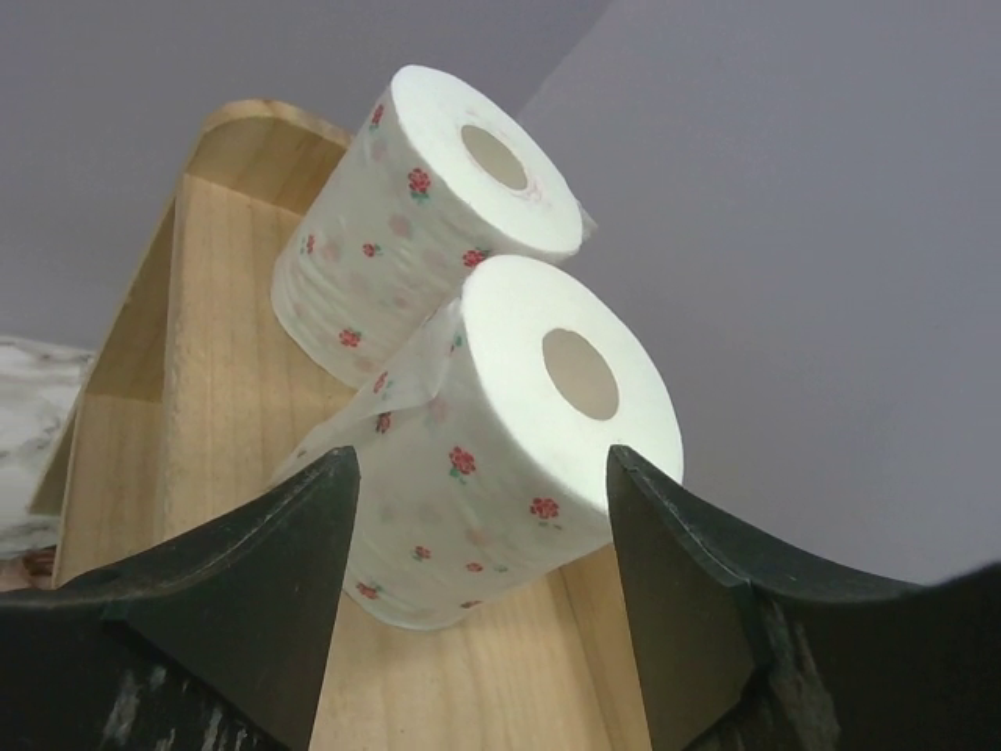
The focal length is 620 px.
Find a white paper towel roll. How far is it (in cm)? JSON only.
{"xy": [443, 186], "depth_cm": 23.0}
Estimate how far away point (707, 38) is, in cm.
43.2
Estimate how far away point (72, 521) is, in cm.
38.2
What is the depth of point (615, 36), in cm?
49.6
